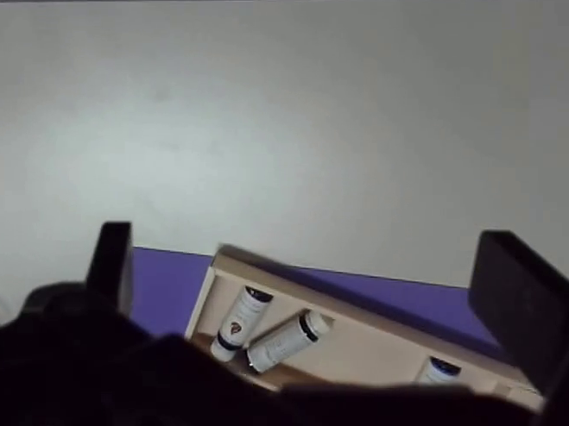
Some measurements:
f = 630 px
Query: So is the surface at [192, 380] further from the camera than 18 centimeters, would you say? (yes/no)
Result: no
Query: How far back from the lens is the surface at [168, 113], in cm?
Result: 49.0 centimeters
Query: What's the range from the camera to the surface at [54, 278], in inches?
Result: 22.0 inches
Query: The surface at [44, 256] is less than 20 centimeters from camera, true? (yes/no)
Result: no
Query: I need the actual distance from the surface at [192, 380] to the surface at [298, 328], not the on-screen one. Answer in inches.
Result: 17.5 inches
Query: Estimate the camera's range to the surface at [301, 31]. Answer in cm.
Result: 46.1 centimeters
